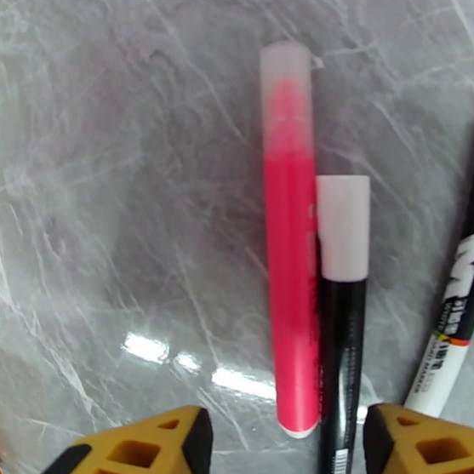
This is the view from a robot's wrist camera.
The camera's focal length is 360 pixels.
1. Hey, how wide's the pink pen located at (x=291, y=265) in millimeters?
Around 15 millimetres.
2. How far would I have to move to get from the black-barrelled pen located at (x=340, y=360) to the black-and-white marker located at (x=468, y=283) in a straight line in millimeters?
Around 51 millimetres.
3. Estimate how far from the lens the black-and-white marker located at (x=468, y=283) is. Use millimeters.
Around 112 millimetres.
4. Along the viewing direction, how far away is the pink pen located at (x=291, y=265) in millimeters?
Around 106 millimetres.
